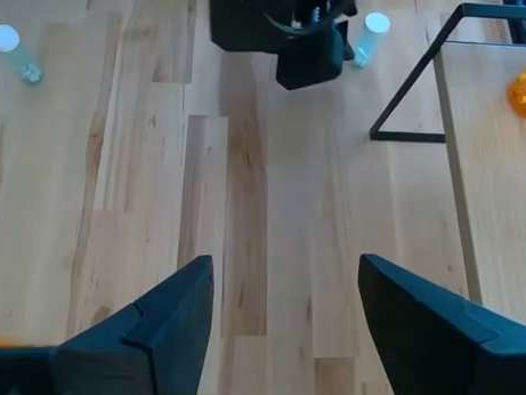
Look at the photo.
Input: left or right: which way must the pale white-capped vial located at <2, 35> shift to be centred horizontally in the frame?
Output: Right
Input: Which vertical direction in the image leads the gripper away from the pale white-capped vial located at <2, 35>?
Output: Down
